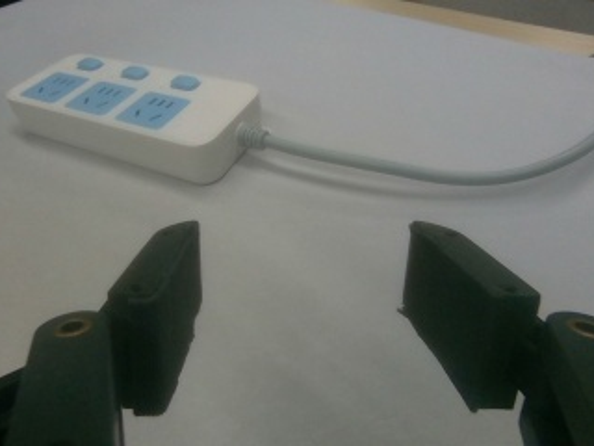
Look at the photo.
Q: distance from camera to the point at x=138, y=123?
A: 226mm
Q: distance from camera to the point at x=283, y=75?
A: 319mm
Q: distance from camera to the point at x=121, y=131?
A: 226mm
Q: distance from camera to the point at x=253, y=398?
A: 152mm
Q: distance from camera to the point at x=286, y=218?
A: 215mm
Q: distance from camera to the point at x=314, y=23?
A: 386mm
